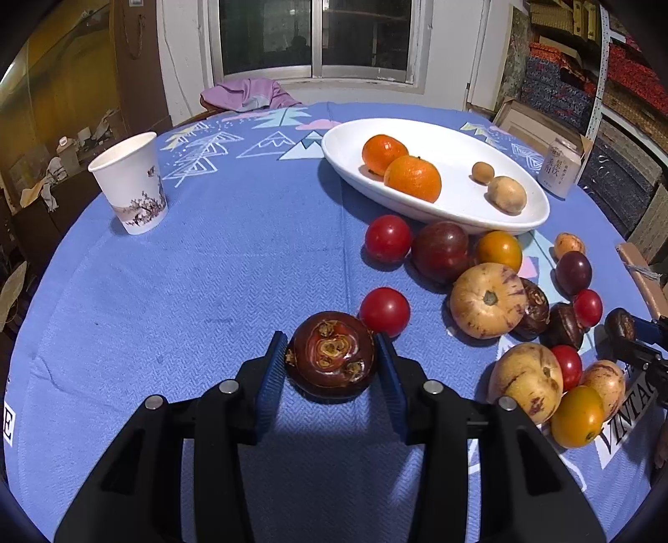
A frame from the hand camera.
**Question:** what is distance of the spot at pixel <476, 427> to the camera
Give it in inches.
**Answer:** Somewhere near 2.4 in.

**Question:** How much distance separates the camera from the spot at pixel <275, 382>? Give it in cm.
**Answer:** Around 9.7 cm.

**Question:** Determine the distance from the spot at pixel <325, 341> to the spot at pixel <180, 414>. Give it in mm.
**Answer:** Estimated: 66 mm.

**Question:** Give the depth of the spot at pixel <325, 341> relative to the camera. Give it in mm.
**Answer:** Around 108 mm.

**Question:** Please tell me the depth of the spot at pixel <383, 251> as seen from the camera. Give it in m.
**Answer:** Approximately 0.157 m.

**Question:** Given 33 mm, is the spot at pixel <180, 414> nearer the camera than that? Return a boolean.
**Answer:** False

